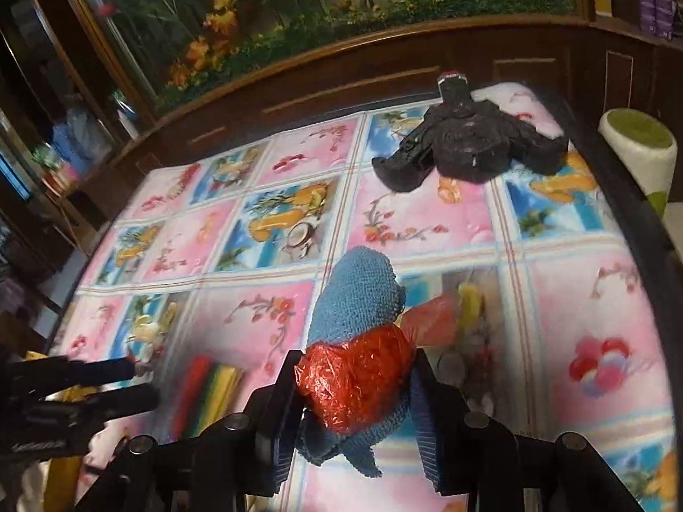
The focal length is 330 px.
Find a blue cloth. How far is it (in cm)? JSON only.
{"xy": [363, 297], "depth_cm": 10.4}
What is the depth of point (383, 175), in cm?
31.7
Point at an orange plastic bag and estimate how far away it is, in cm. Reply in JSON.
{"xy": [351, 382], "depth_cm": 9.3}
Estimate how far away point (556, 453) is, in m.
0.061
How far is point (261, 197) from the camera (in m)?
0.394
